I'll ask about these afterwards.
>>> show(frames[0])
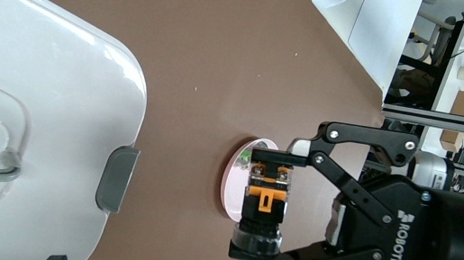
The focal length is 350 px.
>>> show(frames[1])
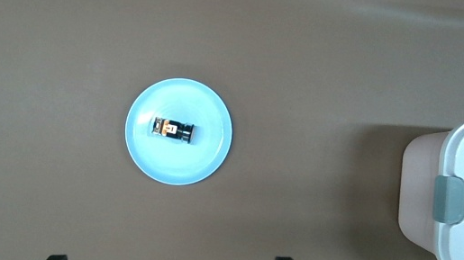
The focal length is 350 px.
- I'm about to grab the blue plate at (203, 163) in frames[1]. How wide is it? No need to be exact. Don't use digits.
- nineteen centimetres
